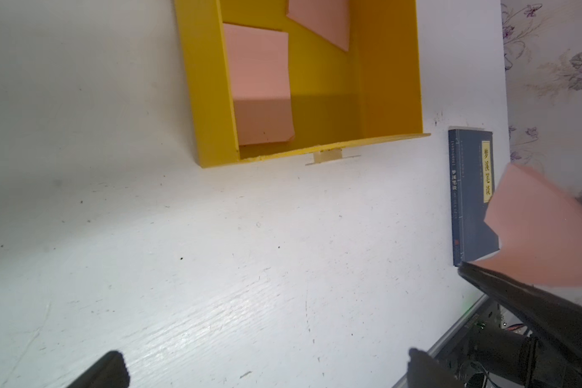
How far must you still advance to be level with the bent pink sticky note located at (554, 243) (centimeters)? Round it. Format: JSON
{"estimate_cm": 4}

Which horizontal and vertical shift centers the end effector on the bent pink sticky note located at (554, 243) (centimeters)? Round it. Format: JSON Positive means right and up.
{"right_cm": 13, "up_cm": 2}

